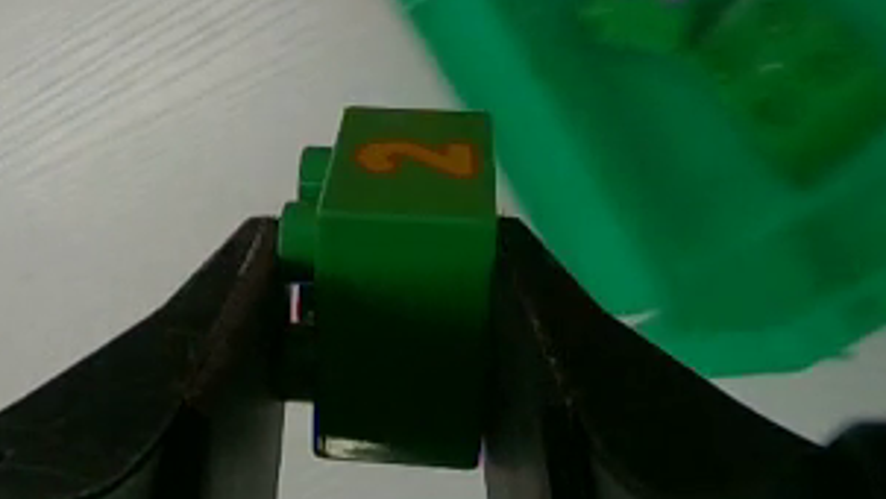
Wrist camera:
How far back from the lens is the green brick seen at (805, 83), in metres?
It's about 0.283 metres away.
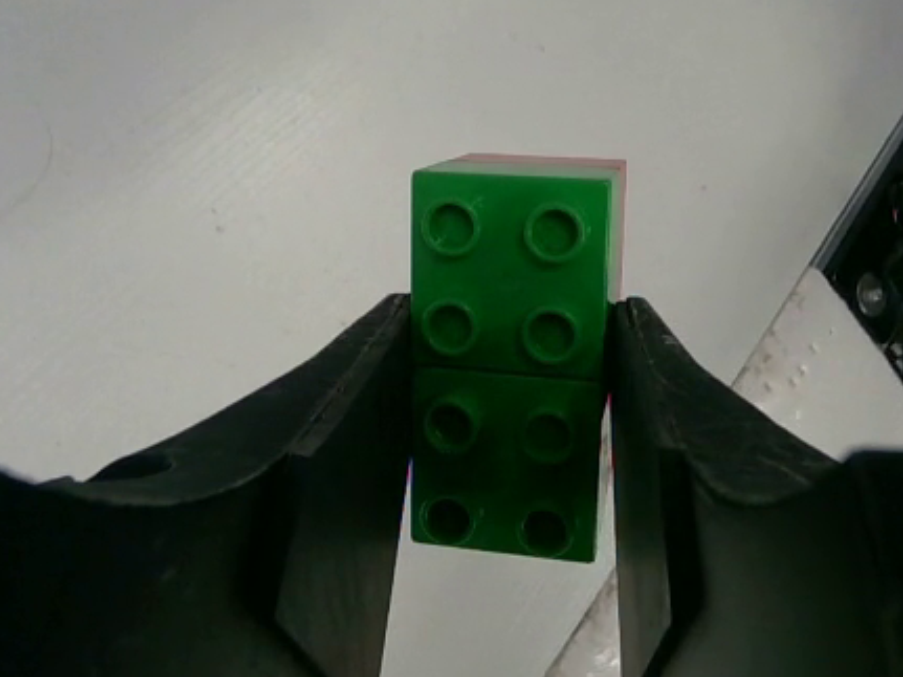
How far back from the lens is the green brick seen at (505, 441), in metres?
It's about 0.127 metres away.
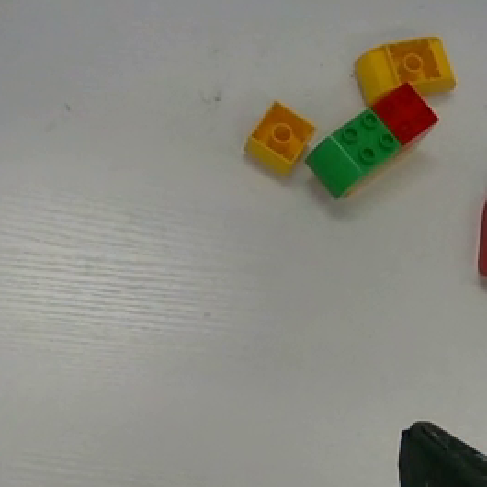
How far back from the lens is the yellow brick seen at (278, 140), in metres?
It's about 0.436 metres away.
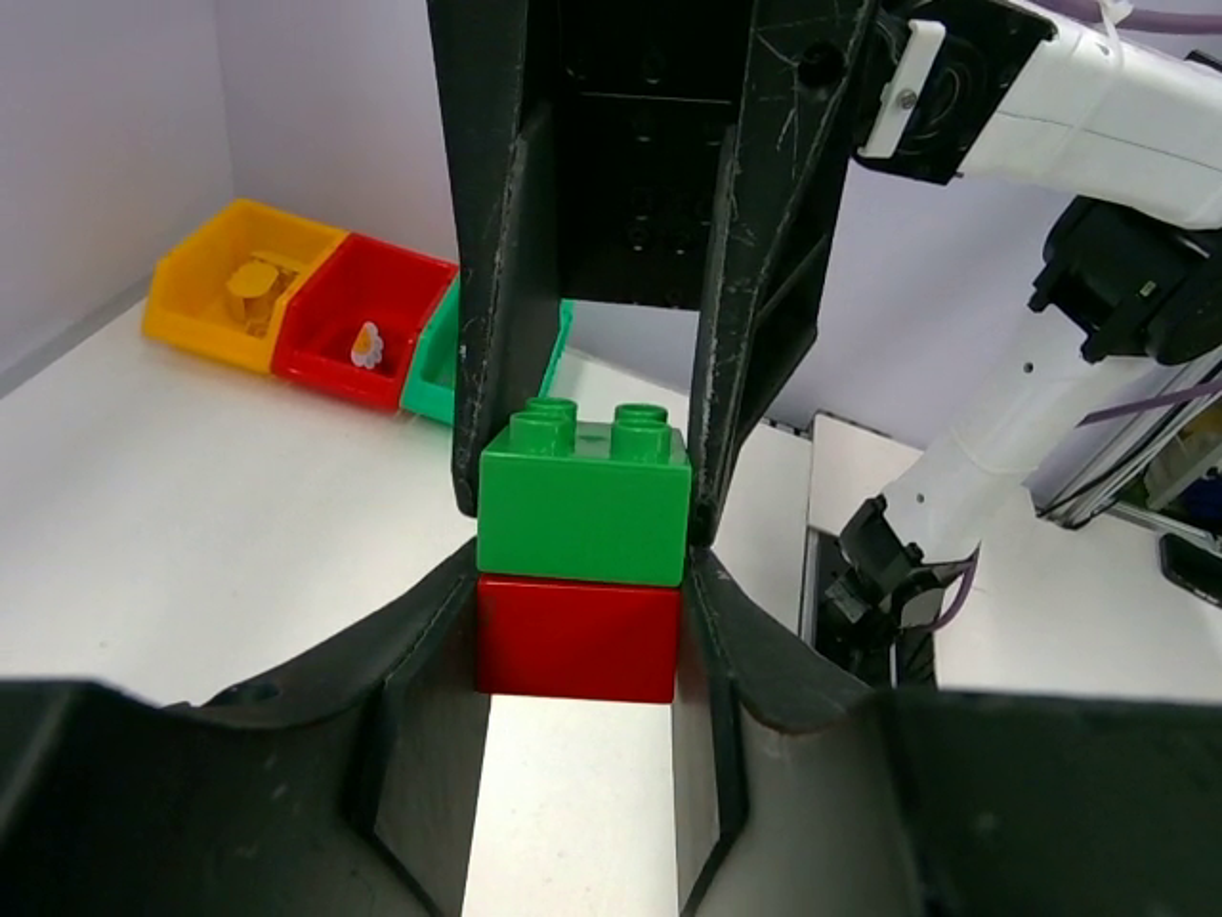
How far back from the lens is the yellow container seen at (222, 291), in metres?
It's about 0.736 metres away.
